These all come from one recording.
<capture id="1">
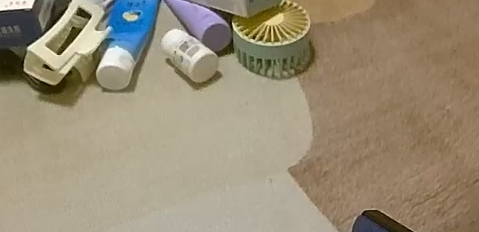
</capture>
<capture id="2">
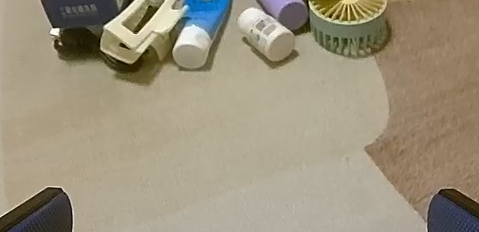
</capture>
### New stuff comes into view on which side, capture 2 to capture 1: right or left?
right

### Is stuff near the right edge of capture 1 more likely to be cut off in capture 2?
yes

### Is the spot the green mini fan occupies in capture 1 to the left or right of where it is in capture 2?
left

